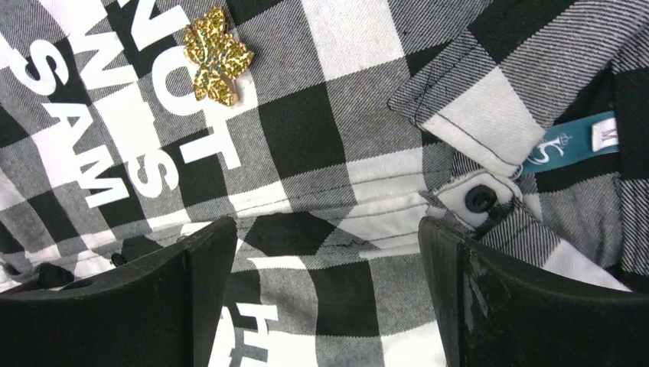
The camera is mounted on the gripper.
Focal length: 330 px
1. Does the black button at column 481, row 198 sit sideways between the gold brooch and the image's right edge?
Yes.
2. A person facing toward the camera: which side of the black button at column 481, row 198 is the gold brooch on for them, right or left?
Right.
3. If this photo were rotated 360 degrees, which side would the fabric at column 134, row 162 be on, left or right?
Left.
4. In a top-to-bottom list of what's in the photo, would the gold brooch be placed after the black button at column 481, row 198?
No.
